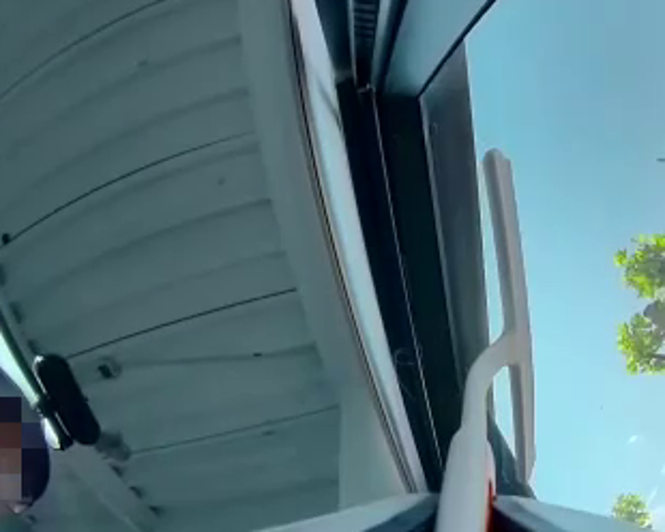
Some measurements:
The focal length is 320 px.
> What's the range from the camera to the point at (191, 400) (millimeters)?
1778
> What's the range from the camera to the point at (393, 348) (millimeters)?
486
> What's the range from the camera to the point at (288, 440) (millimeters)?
1810
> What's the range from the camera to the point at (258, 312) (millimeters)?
1617
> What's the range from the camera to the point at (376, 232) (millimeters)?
445
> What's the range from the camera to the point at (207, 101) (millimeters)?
1409
